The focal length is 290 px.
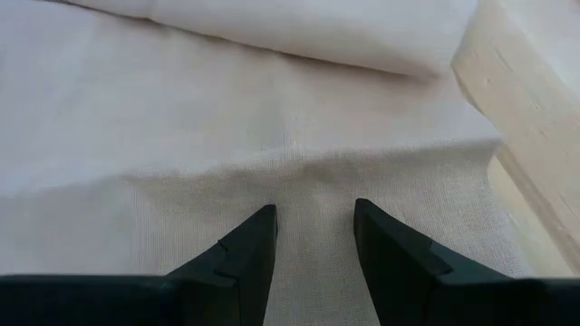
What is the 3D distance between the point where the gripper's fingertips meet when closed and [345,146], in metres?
0.03

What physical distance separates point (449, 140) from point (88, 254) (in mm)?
141

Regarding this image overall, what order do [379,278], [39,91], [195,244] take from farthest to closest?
1. [39,91]
2. [195,244]
3. [379,278]

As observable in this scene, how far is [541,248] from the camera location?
3.85 inches

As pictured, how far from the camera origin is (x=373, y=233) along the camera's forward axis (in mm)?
86

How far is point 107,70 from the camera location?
0.13m

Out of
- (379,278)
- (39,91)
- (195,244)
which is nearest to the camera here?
(379,278)

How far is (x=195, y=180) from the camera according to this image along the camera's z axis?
0.360ft

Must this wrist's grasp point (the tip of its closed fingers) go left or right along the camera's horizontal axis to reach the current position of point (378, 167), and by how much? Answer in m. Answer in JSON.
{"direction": "right", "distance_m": 0.022}

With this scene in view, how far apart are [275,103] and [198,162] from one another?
0.04 m

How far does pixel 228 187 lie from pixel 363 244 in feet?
0.17

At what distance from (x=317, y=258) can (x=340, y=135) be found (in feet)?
0.15

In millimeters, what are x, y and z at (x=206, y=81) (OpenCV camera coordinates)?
(-38, -38, 130)

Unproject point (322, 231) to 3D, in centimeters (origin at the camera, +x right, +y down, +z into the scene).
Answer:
(1.1, 2.3, 10.4)

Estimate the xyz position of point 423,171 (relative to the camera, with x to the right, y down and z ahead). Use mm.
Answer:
(49, 2, 109)

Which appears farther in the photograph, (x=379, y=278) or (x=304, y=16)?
(x=304, y=16)

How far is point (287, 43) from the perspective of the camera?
0.13 m

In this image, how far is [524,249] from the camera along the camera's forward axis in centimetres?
9.8

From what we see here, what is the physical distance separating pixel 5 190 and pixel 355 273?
0.14 meters

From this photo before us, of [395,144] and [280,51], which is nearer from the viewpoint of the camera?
[395,144]

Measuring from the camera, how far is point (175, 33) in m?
0.14

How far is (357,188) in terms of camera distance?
0.359 ft

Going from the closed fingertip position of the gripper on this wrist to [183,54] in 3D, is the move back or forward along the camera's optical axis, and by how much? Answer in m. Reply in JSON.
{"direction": "forward", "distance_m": 0.026}

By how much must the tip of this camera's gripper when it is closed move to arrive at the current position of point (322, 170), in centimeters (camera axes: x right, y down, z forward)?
(0.1, -1.7, 0.0)

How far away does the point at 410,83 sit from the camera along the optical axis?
0.12 m

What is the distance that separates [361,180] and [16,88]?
0.516 feet
